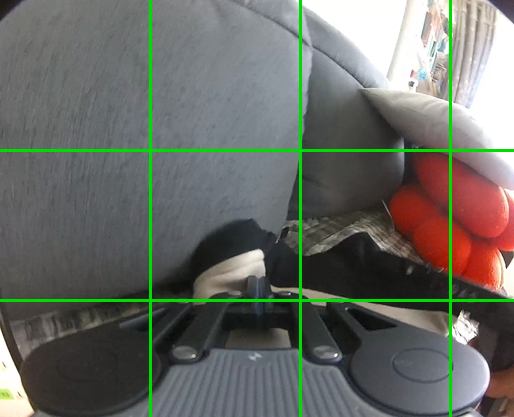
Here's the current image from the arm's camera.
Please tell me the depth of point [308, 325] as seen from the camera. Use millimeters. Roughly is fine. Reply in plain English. Point [308, 325] appears at a camera distance of 79 millimetres.
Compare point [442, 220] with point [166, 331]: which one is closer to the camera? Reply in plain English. Of point [442, 220] and point [166, 331], nearest the camera position is point [166, 331].
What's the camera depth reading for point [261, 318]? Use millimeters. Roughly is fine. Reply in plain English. Along the camera's viewing axis, point [261, 318] is 106 millimetres out.
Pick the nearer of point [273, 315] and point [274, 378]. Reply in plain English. Of the two, point [273, 315] and point [274, 378], the one nearest the camera is point [274, 378].
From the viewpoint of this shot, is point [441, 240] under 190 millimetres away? No
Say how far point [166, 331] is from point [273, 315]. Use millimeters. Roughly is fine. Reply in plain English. Point [273, 315] lies at a distance from point [166, 331] of about 51 millimetres.
